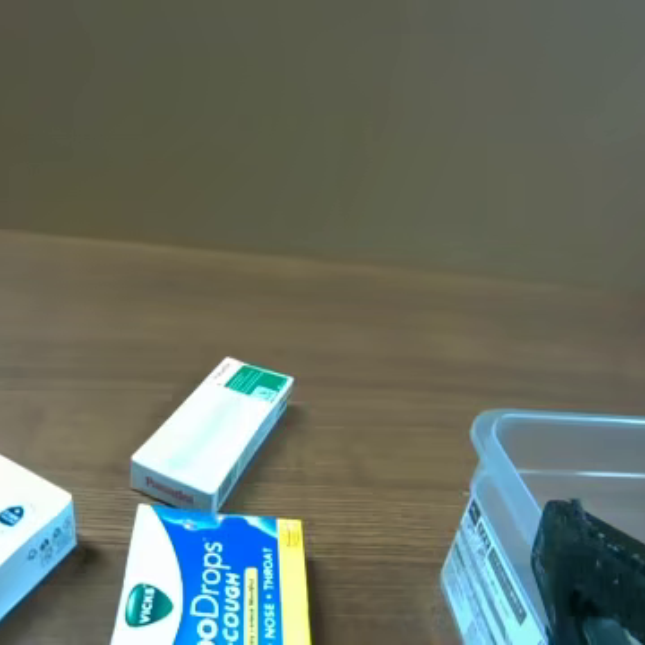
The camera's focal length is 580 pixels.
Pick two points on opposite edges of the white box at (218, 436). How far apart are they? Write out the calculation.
Real span ≈ 5.0 cm
Edges: (178, 410), (250, 457)
Span in the image = sqrt((250 - 178)^2 + (457 - 410)^2) = 86 px
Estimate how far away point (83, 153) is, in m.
0.557
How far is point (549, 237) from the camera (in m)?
0.632
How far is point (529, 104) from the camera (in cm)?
55.5
